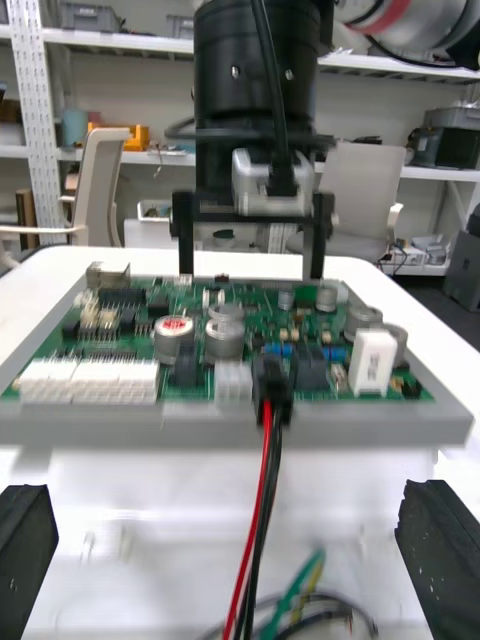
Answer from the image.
Please tell me the depth of the surface at (x=96, y=572) as seen from the camera. Answer in metres. Just the number.
0.18

Please tell me the depth of the surface at (x=109, y=628) as seen from the camera. Answer in metres. Just the number.
0.20

Please tell me the depth of the surface at (x=35, y=147) as seen from the camera. Answer in metres. Just the number.
2.28

Please tell me the depth of the surface at (x=460, y=80) as seen from the camera. Answer in metres. Just the number.
2.55

Please tell me the depth of the surface at (x=143, y=36) as seen from the camera. Answer in metres. Just the number.
2.09

Please tell me the depth of the surface at (x=86, y=42) as seen from the camera. Answer in metres. Just the number.
2.09

